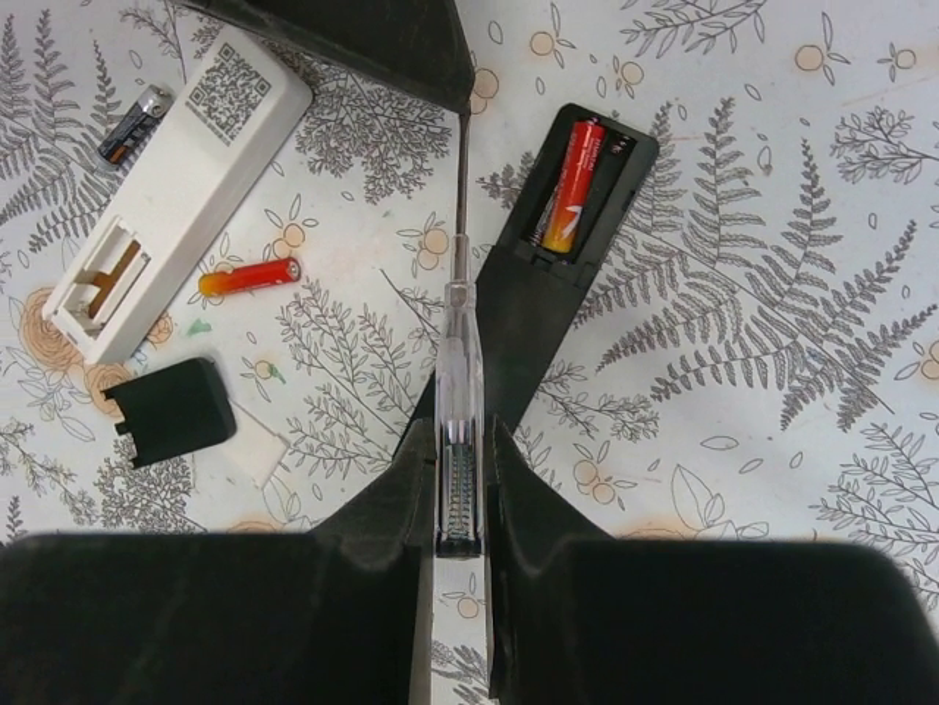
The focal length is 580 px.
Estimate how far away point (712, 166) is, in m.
0.20
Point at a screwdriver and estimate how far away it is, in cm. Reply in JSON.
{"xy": [458, 410], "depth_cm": 13.9}
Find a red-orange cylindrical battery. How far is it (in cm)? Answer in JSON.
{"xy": [584, 143], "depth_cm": 19.2}
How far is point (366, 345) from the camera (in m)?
0.23
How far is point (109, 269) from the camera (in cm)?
24.6
